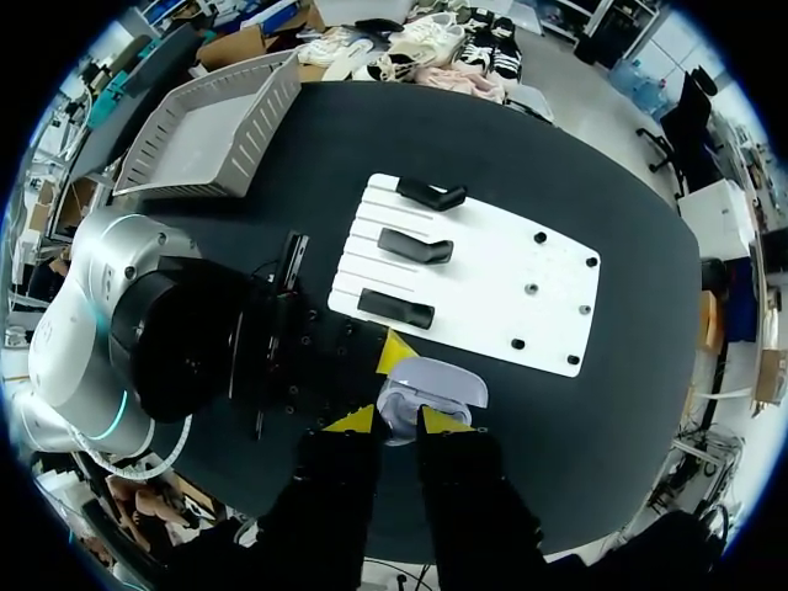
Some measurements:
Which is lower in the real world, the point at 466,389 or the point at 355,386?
The point at 355,386.
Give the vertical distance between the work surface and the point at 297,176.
0 cm.
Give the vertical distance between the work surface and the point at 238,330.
14 cm.
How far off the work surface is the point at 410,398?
15 cm.
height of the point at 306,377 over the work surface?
13 cm.
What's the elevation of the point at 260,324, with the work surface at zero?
14 cm.
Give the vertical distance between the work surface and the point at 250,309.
14 cm.
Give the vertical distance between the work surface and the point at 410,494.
0 cm.
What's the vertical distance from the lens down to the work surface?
27 cm.
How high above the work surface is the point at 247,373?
14 cm.
